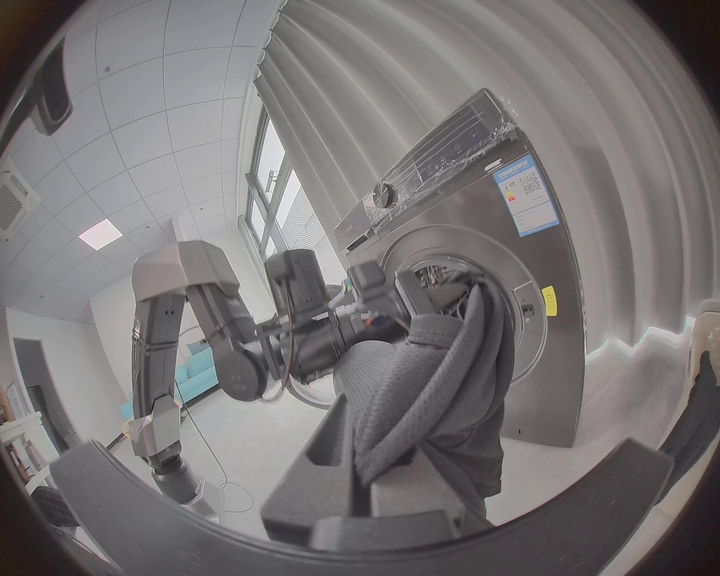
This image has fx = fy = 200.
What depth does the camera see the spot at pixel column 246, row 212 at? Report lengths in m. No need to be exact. 3.50 m
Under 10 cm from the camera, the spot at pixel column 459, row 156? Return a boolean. false
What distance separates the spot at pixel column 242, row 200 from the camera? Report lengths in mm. 3125 mm
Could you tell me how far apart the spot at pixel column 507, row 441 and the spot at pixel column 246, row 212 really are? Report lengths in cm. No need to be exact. 463 cm
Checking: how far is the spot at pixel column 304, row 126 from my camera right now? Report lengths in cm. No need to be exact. 105 cm
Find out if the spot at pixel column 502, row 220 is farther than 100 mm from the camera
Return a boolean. true
